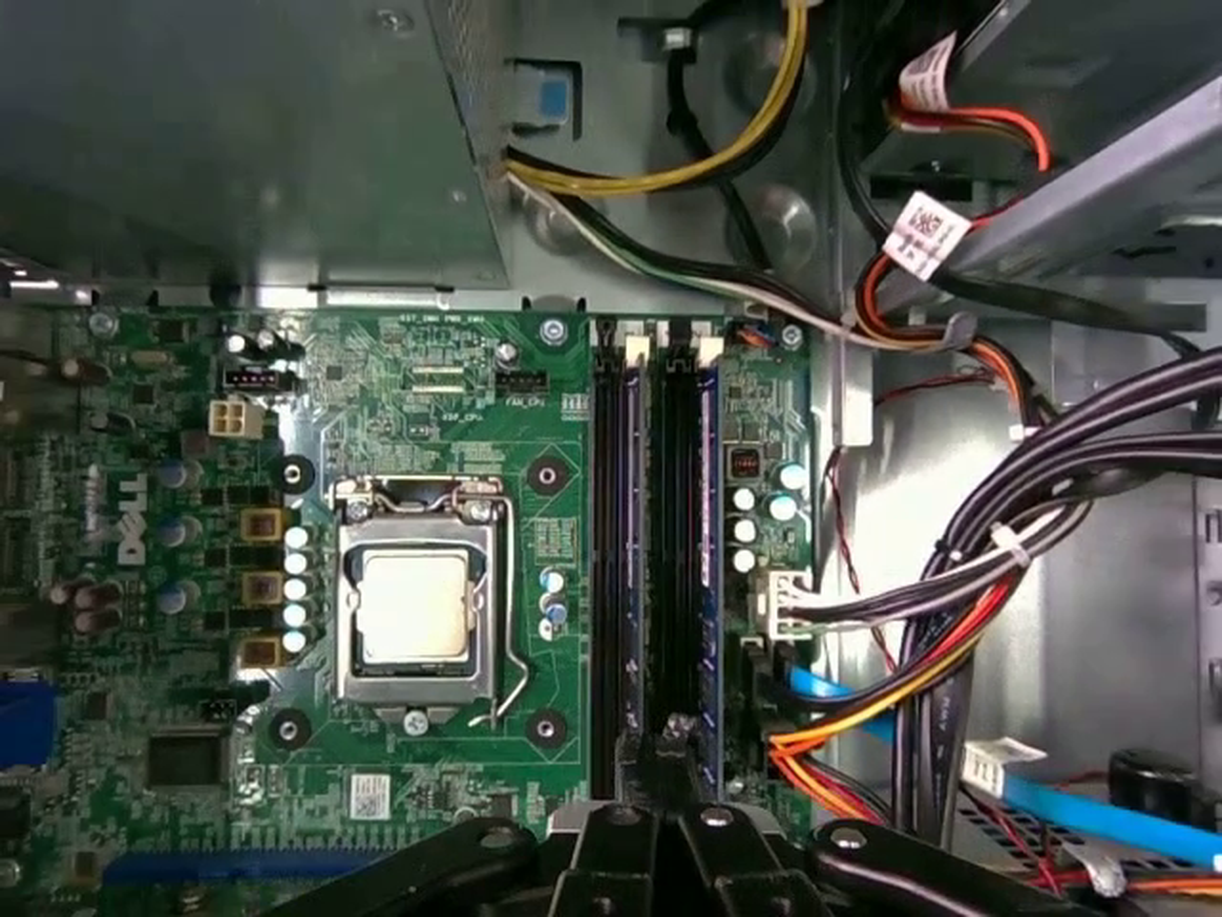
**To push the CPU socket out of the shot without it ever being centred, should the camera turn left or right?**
right

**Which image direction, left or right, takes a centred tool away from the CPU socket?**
right

